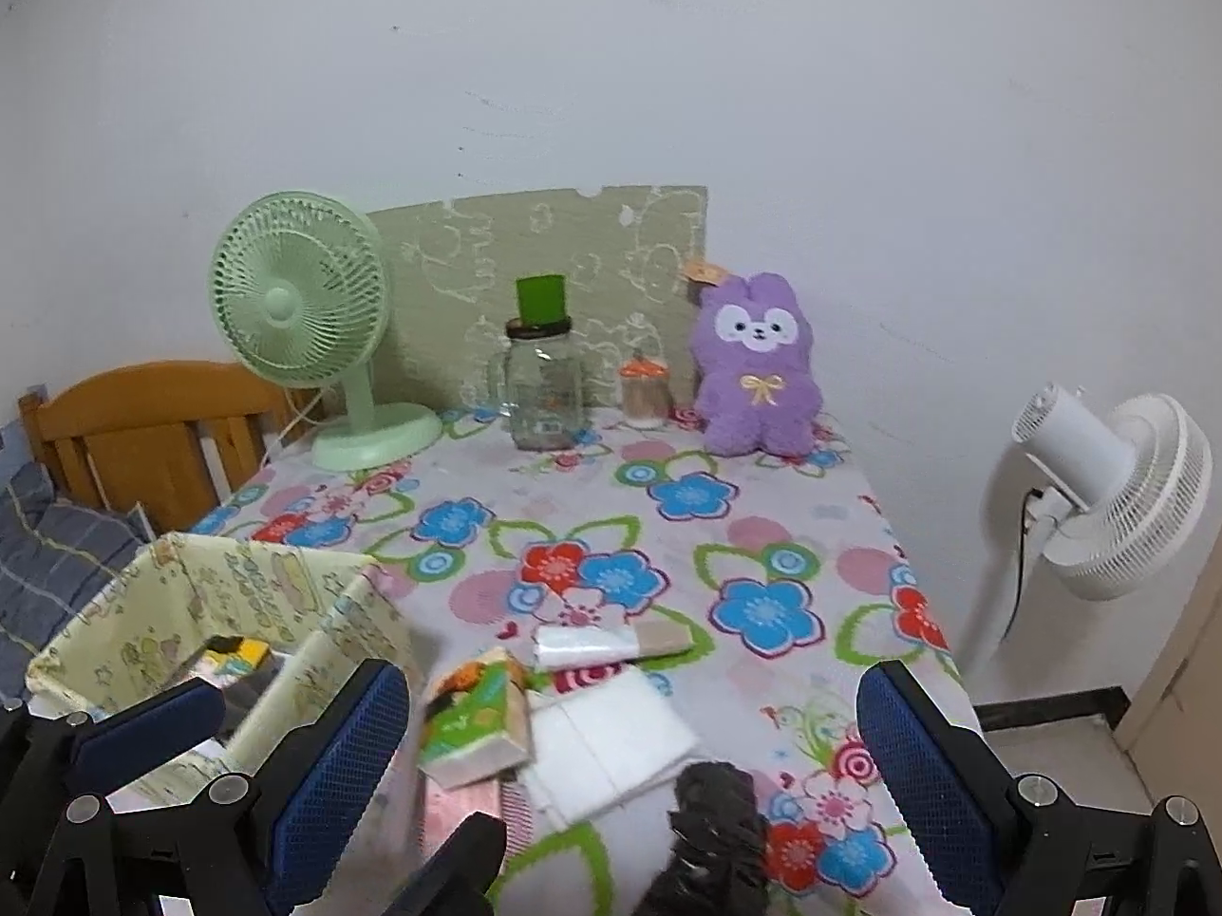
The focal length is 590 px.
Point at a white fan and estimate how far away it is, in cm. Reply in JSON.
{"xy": [1129, 476], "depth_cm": 50.9}
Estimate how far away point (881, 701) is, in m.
0.10
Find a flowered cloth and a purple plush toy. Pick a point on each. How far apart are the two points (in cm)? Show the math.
Flowered cloth: pixel (791, 588), depth ≈ 41.3 cm
Purple plush toy: pixel (760, 400), depth ≈ 58.5 cm
Gap in the image plane ≈ 16.9 cm
Depth gap = 58.5 − 41.3 = 17.2 cm
Straight-line distance = √(gap in the image plane² + depth gap²) = √(16.9² + 17.2²) = 24.1 cm
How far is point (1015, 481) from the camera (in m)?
0.75
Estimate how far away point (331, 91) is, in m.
0.55
